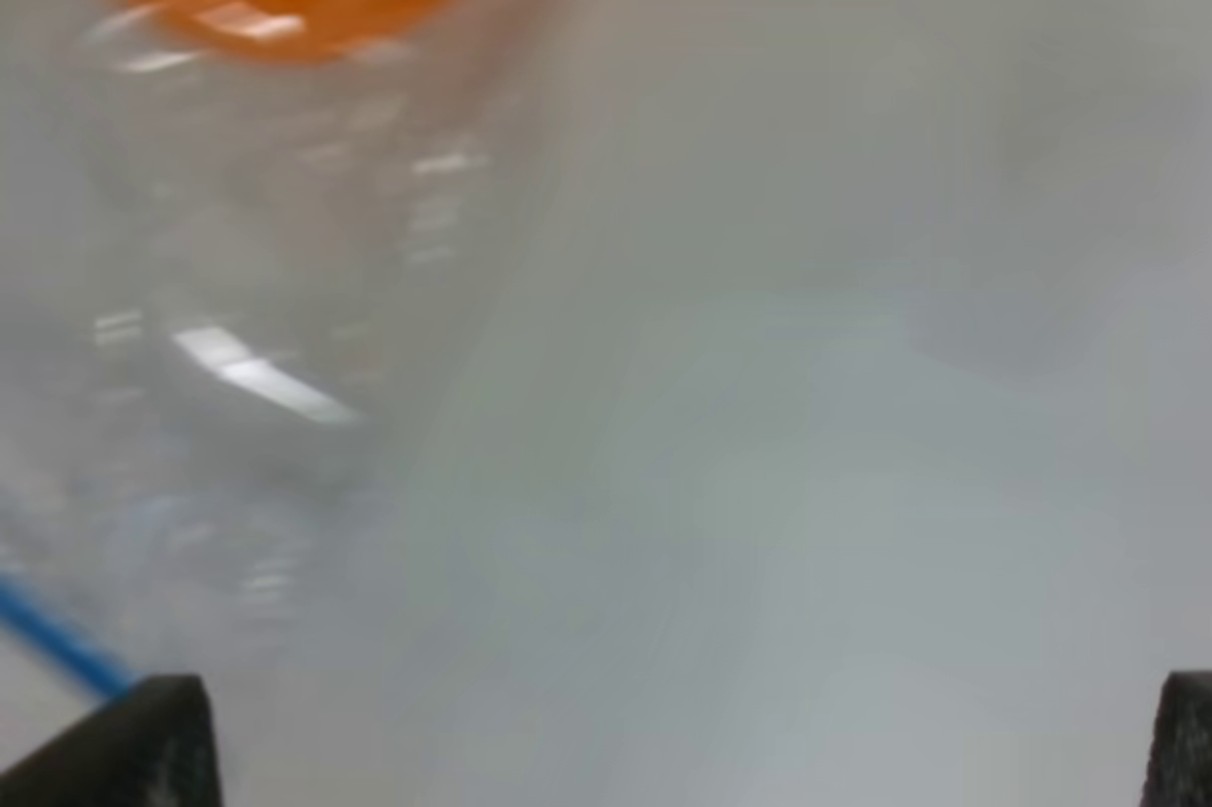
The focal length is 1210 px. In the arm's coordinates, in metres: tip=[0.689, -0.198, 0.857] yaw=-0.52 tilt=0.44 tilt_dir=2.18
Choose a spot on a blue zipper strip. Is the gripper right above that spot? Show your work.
Blue zipper strip: pixel (58, 640)
Going straight down, the gripper lands at: (878, 491)
Offset right in the image ≈ -0.199 m
Offset up in the image ≈ -0.056 m
Image right, in the arm's axes = (cos(yaw), sin(yaw)) = (cos(-0.52), sin(-0.52)) = (0.868, -0.497)
Image up, in the arm's axes = (-sin(yaw), cos(yaw)) = (0.497, 0.868)
Move = offset right · image right + offset up · image up = -0.199 · (0.868, -0.497) + (-0.056) · (0.497, 0.868) = (-0.201, 0.050) m
Goal = tip + move = (0.689, -0.198) + (-0.201, 0.050) = (0.488, -0.148) m
Distance to move = √((-0.201)² + 0.050²) = 0.207 m
Lined up (within 0.02 m)? 0.207 ≥ 0.02, so no
